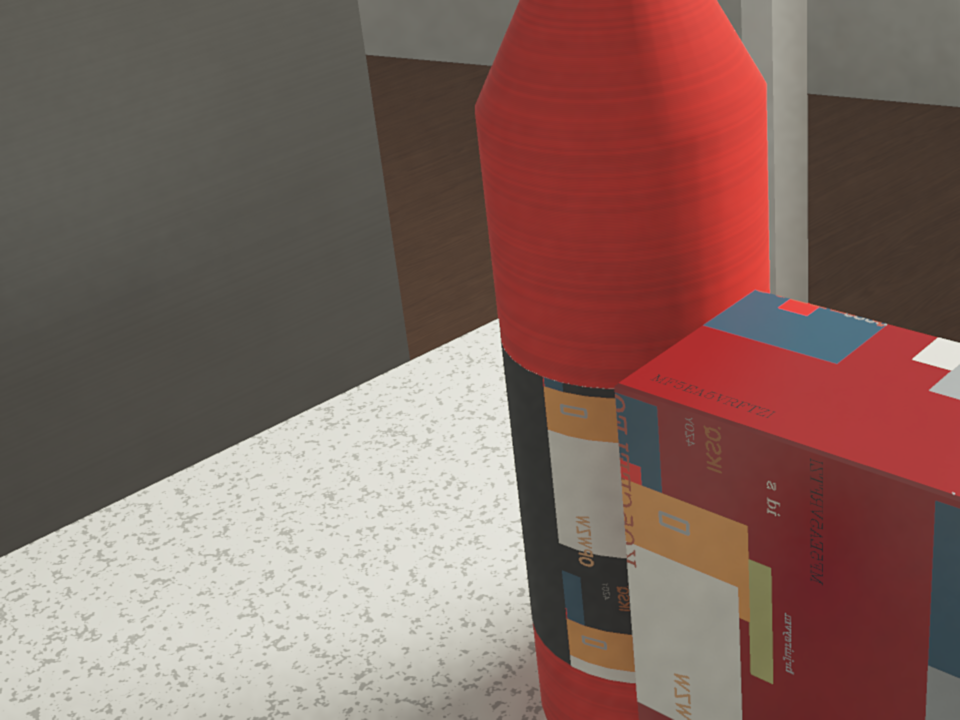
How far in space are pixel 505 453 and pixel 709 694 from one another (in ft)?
1.066

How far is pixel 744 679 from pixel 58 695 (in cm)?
31.8

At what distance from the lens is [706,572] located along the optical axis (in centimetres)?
38.7

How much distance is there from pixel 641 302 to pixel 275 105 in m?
0.517

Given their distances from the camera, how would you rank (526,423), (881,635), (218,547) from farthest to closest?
(218,547) → (526,423) → (881,635)

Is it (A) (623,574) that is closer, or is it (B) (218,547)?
(A) (623,574)

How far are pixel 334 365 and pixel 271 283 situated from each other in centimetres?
8.2

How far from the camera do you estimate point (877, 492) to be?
1.103 ft

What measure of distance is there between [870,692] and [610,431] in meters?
0.128

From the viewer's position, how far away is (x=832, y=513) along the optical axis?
1.143 feet

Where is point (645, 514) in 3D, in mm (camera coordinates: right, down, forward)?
(43, 40, 393)

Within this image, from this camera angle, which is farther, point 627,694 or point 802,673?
point 627,694

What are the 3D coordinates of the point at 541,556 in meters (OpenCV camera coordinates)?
(0.021, 0.066, 0.510)

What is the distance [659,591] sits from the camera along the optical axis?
403 millimetres

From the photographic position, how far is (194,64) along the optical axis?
0.866 meters

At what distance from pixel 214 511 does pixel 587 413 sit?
11.59 inches

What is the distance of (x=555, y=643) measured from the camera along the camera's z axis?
0.524m

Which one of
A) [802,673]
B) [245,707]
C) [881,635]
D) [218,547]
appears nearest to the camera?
[881,635]

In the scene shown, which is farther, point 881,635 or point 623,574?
point 623,574

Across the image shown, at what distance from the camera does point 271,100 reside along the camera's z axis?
2.977 ft

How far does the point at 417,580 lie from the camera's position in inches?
25.28

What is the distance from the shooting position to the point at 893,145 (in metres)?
3.531

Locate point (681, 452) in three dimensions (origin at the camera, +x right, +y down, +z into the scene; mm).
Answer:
(50, 23, 374)
